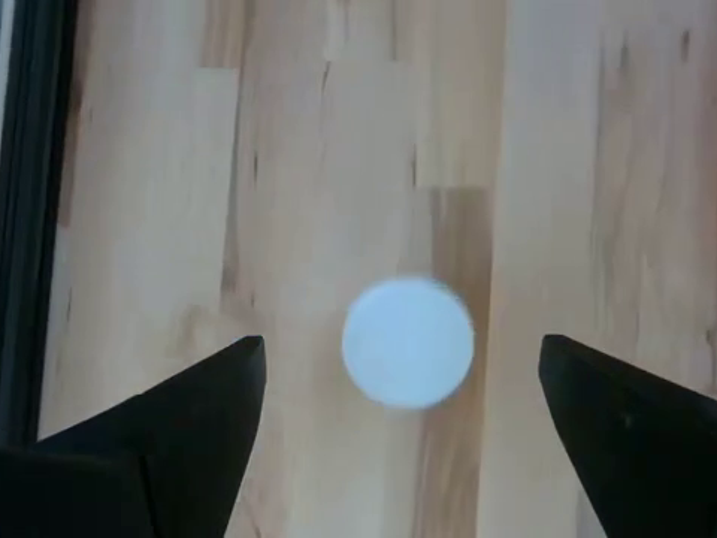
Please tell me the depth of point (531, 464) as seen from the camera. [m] 0.217 metres
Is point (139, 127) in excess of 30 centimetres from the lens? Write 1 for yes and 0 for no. 0
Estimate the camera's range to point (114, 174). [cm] 25.4 centimetres
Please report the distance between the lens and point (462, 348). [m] 0.160 metres
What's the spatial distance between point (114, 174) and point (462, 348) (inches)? 8.0 inches
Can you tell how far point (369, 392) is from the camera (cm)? 16.4 centimetres
